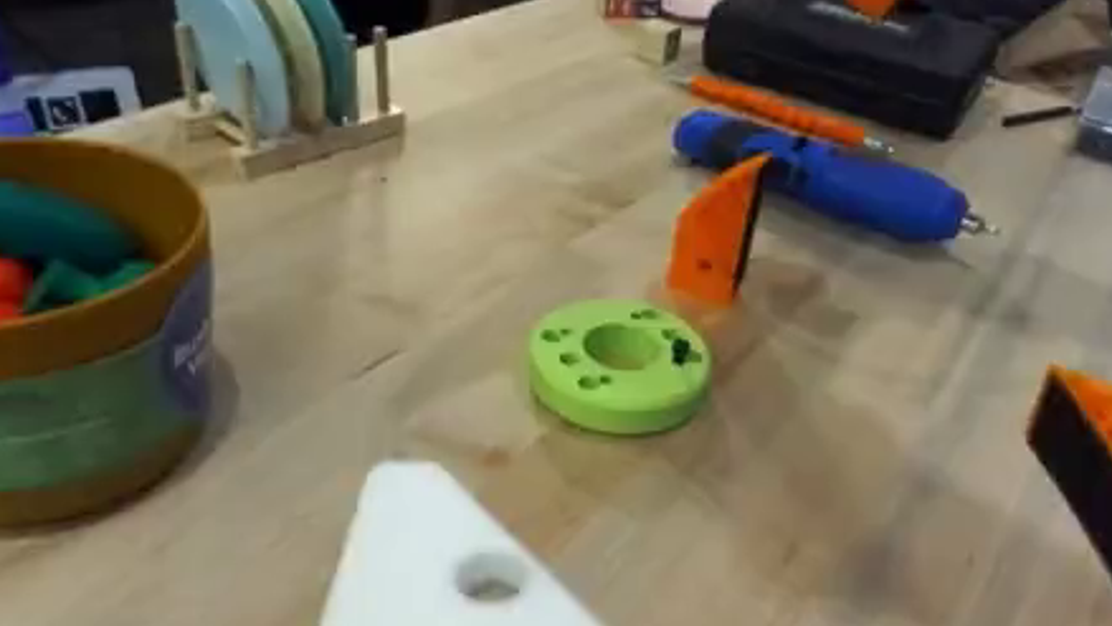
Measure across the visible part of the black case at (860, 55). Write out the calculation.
Physical size ≈ 23.1 cm
Edge pixels: (712, 18), (980, 86)
Size in the image = √((980 − 712)² + (86 − 18)²) = 276 px
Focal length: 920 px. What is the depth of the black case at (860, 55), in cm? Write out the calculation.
Depth = focal length × physical size / size in the image = 920 × 23.1 / 276 = 77.0 cm
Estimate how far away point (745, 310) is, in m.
0.523
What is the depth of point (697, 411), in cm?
44.4
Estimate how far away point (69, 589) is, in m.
0.324
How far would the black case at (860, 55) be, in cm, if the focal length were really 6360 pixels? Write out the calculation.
Depth = focal length × physical size / size in the image = 6360 × 23.1 / 276 = 532.3 cm
